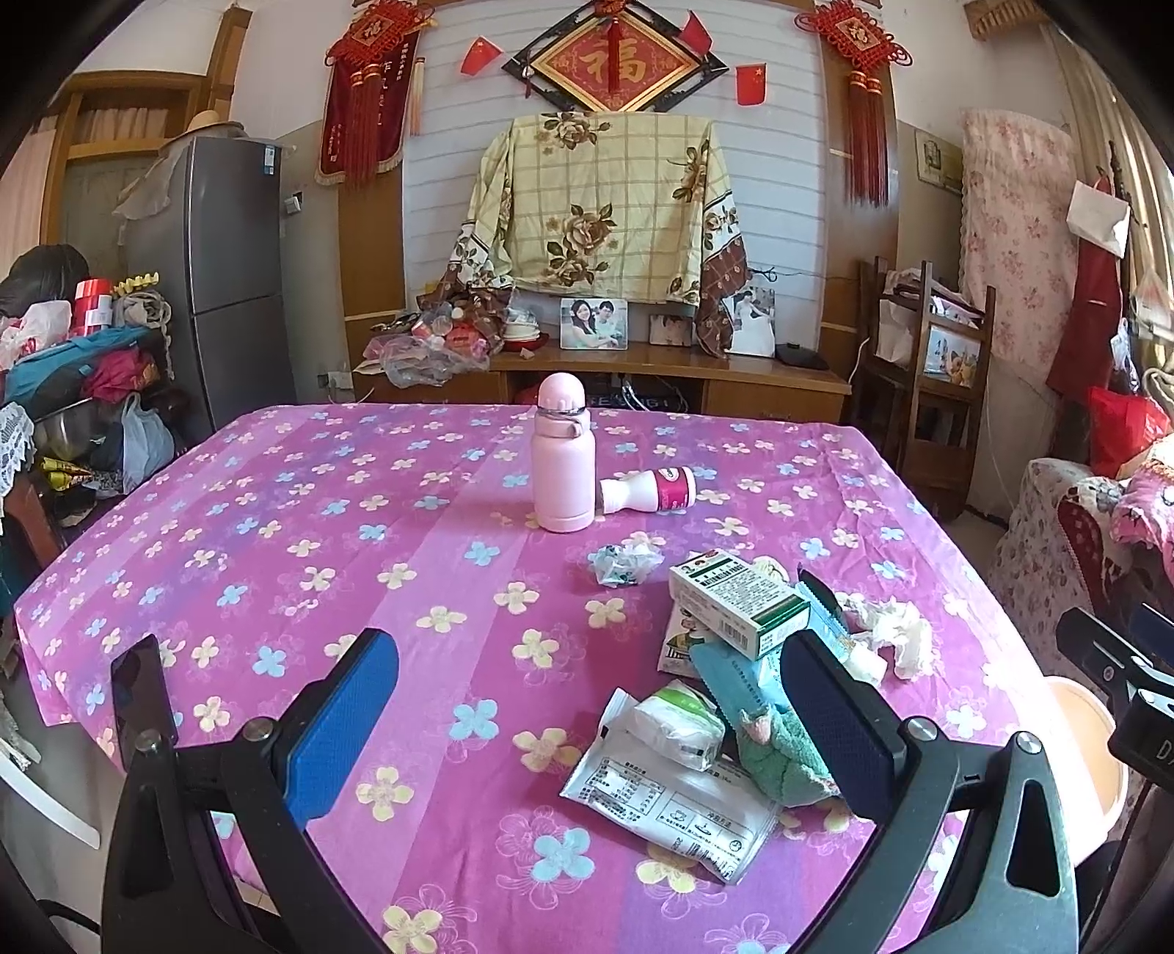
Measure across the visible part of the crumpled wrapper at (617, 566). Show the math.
Real span ≈ 6.7 cm
Opposite edges: (595, 576), (659, 549)
Span in the image = √((659 − 595)² + (576 − 549)²) = 69 px
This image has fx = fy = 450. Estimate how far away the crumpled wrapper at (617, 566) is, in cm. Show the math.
Distance from the camera = focal length × real span / span in the image = 450 × 6.7 / 69 = 43.7 cm
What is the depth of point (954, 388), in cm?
117.2
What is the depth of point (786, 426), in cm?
81.9
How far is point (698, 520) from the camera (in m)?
0.521
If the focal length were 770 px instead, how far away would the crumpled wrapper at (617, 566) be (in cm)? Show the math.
Distance from the camera = focal length × real span / span in the image = 770 × 6.7 / 69 = 74.8 cm
